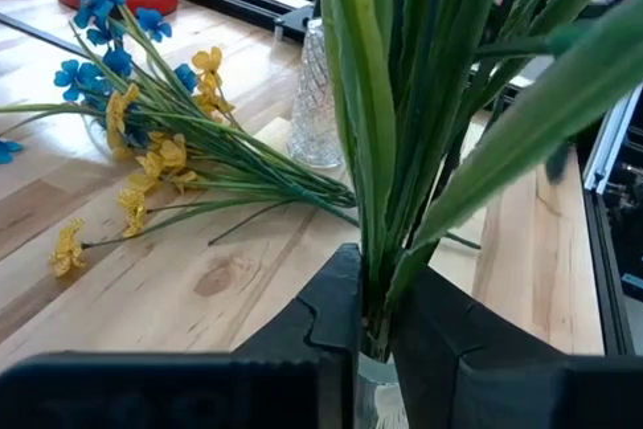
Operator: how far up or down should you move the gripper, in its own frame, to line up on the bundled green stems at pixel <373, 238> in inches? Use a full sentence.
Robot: In the end effector's frame, the bundled green stems at pixel <373, 238>'s up/down displacement from the approach line is 0.6 inches up.
